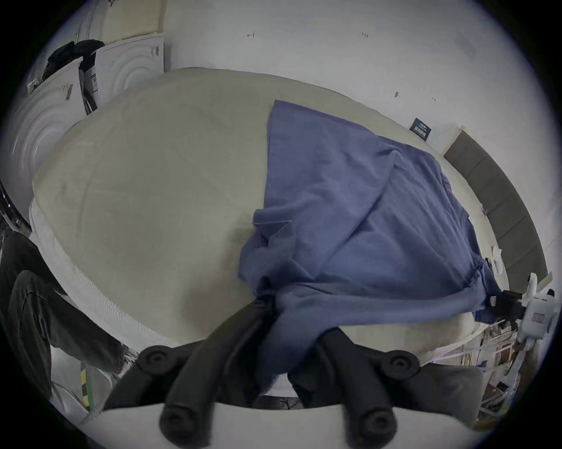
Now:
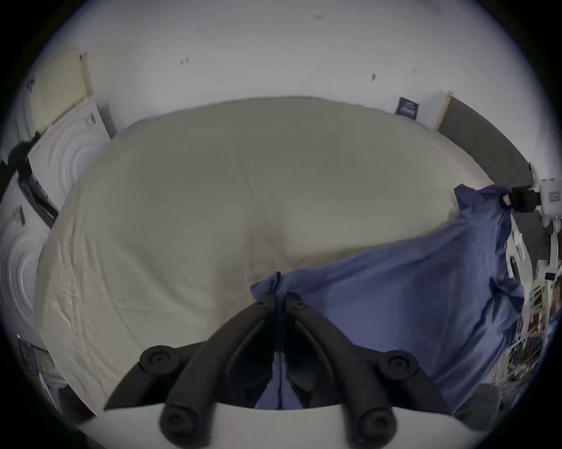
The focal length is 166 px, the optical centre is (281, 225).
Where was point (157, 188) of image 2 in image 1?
[219, 92]
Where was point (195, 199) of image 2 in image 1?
[248, 99]
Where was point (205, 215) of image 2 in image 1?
[254, 105]
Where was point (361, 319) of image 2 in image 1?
[338, 153]
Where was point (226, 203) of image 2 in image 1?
[268, 105]
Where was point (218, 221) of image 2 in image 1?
[262, 108]
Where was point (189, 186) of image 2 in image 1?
[245, 96]
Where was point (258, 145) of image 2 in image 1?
[293, 95]
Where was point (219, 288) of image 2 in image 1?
[255, 123]
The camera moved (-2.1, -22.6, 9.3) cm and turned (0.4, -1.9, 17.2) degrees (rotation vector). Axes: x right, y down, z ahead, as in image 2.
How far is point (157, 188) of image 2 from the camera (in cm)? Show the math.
Same point in image 1: (219, 92)
Lens distortion: too large to triangulate
Depth by eye: about 25.2 cm
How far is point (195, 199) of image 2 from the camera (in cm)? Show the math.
Same point in image 1: (248, 99)
Lens distortion: too large to triangulate
Depth by eye: about 23.6 cm
